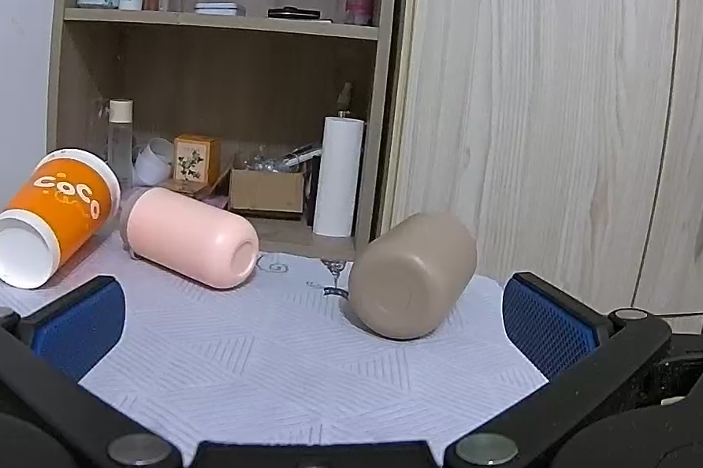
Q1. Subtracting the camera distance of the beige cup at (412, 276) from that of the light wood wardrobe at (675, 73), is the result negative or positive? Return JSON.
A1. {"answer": "positive"}

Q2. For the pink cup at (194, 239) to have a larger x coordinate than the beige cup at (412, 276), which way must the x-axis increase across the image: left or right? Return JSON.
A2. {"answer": "left"}

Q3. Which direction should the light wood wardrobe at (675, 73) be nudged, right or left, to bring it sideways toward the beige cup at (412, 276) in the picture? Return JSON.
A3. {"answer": "left"}

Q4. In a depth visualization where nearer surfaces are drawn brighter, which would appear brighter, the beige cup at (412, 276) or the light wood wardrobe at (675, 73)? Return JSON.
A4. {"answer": "the beige cup"}

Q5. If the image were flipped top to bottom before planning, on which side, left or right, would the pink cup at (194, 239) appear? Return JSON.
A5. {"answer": "left"}

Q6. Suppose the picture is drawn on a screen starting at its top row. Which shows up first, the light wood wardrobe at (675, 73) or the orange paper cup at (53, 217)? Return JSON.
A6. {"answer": "the light wood wardrobe"}

